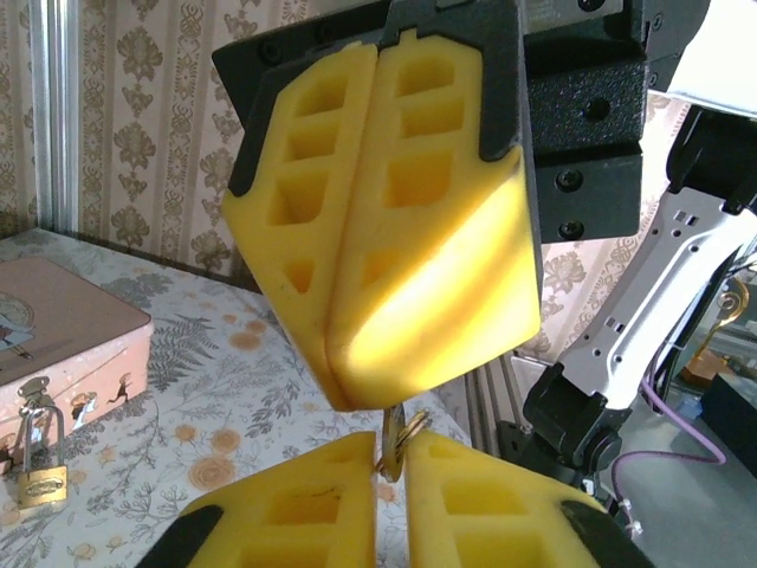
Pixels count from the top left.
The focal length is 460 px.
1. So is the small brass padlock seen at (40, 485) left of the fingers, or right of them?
left
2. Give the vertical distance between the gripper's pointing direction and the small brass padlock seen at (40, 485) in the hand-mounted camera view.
down by 212 mm
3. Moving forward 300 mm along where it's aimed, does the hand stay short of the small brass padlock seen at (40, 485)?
no
